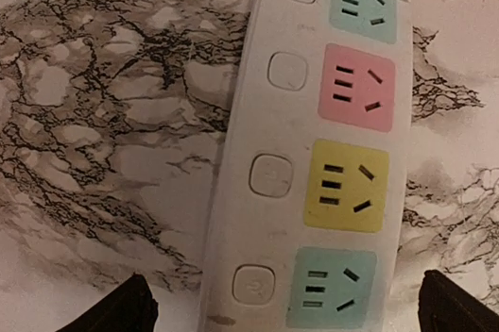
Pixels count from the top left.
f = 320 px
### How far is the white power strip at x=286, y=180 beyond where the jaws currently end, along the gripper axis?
3.6 cm

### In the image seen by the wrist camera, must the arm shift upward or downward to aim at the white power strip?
up

